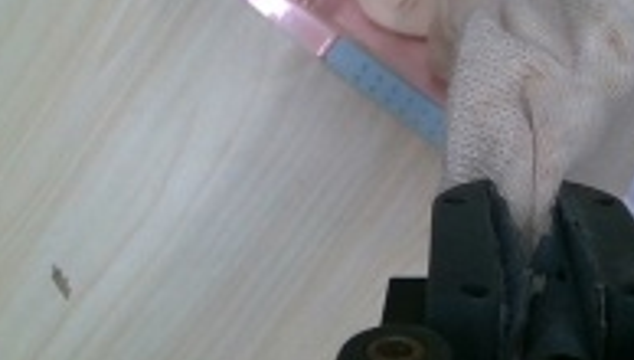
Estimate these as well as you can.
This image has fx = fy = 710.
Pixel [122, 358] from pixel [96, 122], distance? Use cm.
10.7 cm.

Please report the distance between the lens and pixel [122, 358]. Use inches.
13.5 in.

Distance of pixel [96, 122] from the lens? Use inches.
13.6 in.

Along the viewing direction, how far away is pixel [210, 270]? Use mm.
332 mm.

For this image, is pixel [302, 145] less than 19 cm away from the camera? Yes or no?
No.

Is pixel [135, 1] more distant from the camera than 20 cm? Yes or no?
Yes.

